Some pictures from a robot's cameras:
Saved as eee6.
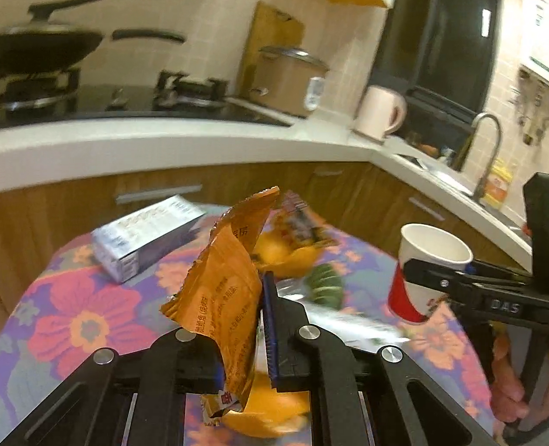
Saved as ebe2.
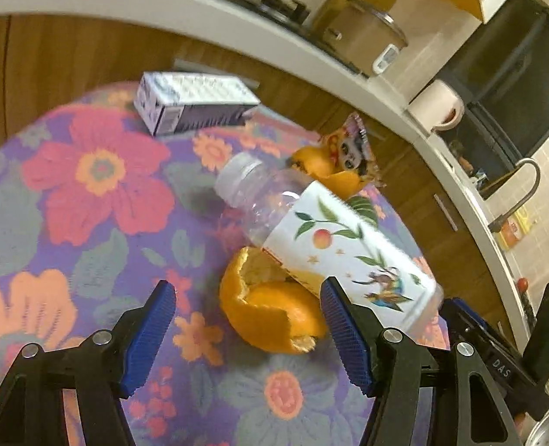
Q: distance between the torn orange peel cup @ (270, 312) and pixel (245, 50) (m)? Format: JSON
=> {"result_m": 0.331}
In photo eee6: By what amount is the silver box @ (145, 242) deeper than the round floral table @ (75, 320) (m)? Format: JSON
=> {"result_m": 0.069}
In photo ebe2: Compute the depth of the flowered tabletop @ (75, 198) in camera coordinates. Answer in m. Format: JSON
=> {"result_m": 0.146}
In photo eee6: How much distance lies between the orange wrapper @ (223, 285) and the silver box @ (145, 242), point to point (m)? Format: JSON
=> {"result_m": 0.200}
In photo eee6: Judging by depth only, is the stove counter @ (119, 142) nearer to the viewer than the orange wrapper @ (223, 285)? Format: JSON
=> {"result": false}
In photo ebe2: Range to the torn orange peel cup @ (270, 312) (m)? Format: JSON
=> {"result_m": 0.126}
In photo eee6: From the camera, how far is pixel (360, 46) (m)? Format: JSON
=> {"result_m": 1.141}
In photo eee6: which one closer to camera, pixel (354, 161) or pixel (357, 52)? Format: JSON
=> {"result": "pixel (354, 161)"}
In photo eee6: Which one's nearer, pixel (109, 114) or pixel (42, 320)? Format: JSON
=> {"result": "pixel (42, 320)"}
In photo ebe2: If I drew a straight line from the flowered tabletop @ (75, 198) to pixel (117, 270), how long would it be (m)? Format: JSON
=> {"result_m": 0.062}
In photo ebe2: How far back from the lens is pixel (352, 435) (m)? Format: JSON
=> {"result_m": 0.159}
